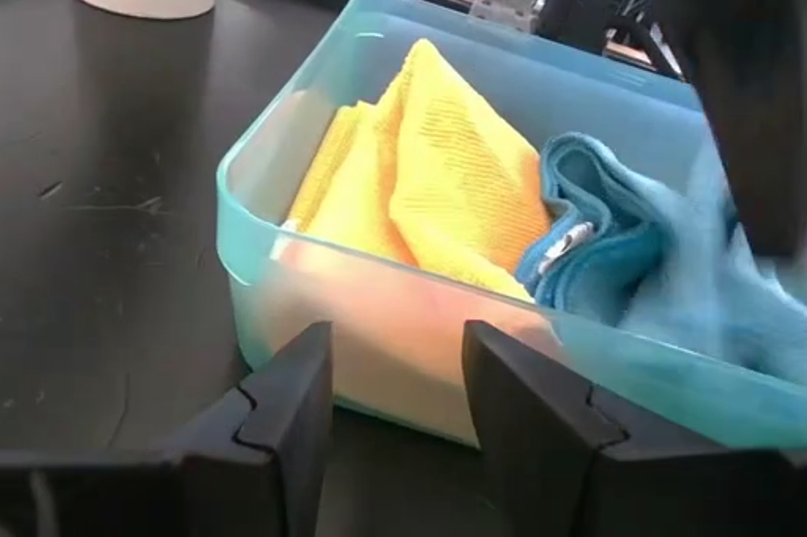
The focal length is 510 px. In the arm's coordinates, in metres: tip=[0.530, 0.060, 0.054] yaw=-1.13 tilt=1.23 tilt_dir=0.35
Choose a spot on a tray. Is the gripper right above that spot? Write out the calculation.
Tray: at (366, 348)
Going straight down, the gripper lands at: (346, 467)
Error right in the image ≈ -0.003 m
Error up in the image ≈ 0.013 m
Image right, in the arm's axes = (cos(yaw), sin(yaw)) = (cos(-1.13), sin(-1.13)) = (0.427, -0.904)
Image up, in the arm's axes = (-sin(yaw), cos(yaw)) = (0.904, 0.427)
Move = error right × image right + error up × image up = -0.003 × (0.427, -0.904) + 0.013 × (0.904, 0.427) = (0.010, 0.008) m
Goal = tip + move = (0.530, 0.060) + (0.010, 0.008) = (0.540, 0.068) m
Length of the move = √(0.010² + 0.008²) = 0.013 m
Lined up (within 0.02 m)? 0.013 < 0.02, so yes
